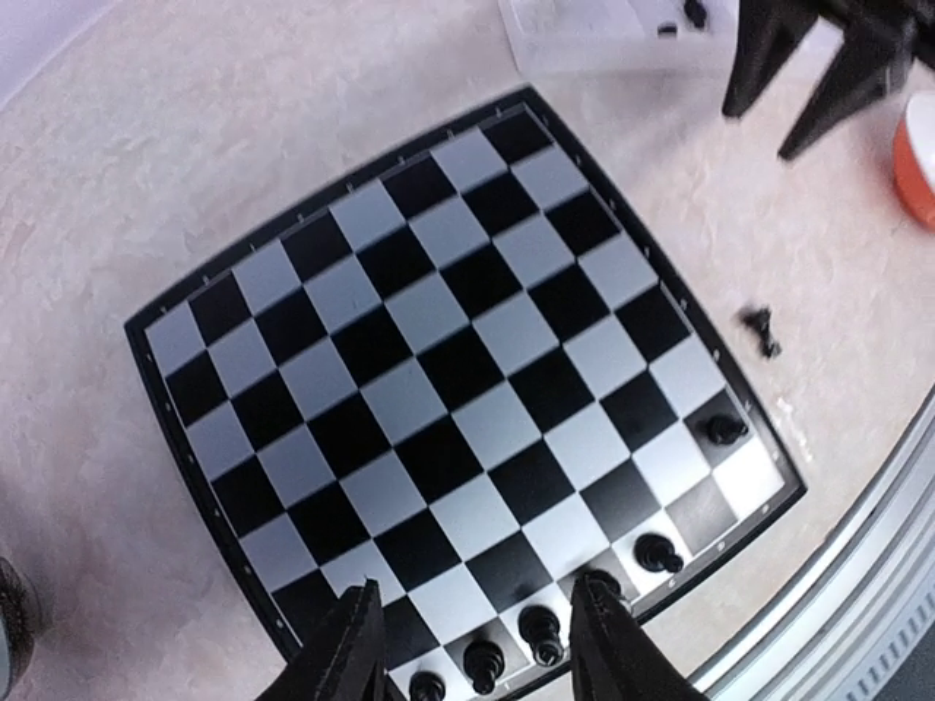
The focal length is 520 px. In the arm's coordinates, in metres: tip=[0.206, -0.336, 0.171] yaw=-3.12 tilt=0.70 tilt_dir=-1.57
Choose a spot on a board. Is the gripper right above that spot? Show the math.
Board: at (440, 387)
Where the gripper would land: (468, 532)
Offset right in the image ≈ -0.013 m
Offset up in the image ≈ 0.068 m
Image right, in the arm's axes = (cos(yaw), sin(yaw)) = (cos(-3.12), sin(-3.12)) = (-1.000, -0.022)
Image up, in the arm's axes = (-sin(yaw), cos(yaw)) = (0.022, -1.000)
Move = offset right · image right + offset up · image up = -0.013 · (-1.000, -0.022) + 0.068 · (0.022, -1.000) = (0.014, -0.068) m
Goal = tip + move = (0.206, -0.336) + (0.014, -0.068) = (0.220, -0.404) m
Length of the move = √(0.014² + (-0.068)²) = 0.069 m
Lined up (within 0.02 m)? 0.069 ≥ 0.02, so no
